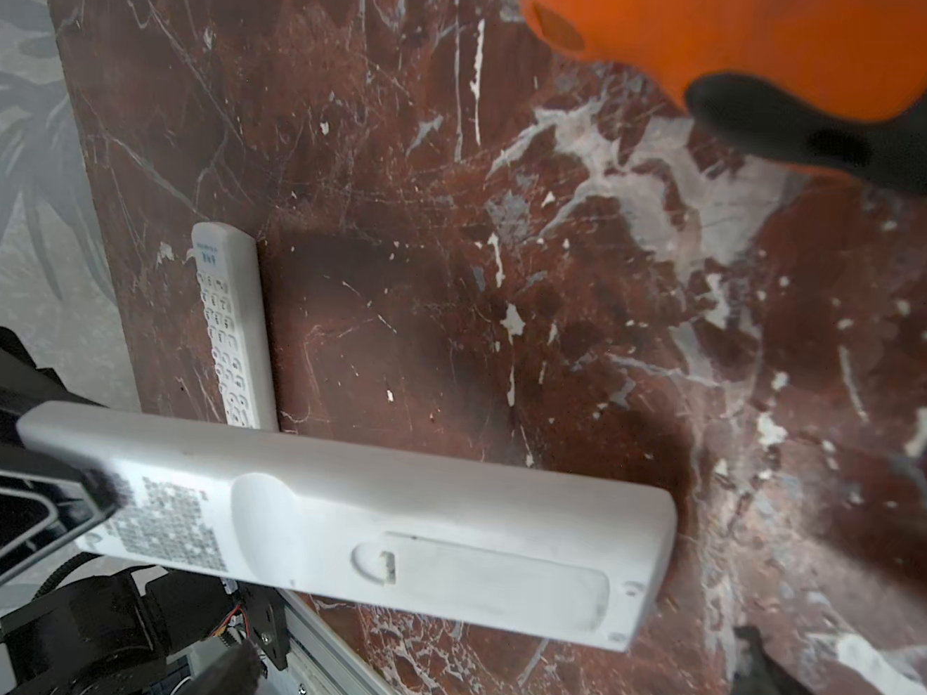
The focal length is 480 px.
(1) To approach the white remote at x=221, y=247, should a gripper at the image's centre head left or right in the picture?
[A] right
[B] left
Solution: B
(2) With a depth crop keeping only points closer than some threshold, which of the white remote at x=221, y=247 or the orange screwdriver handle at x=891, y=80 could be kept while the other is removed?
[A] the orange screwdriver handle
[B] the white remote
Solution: A
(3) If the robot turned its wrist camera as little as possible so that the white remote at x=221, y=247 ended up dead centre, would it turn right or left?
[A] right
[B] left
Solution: B
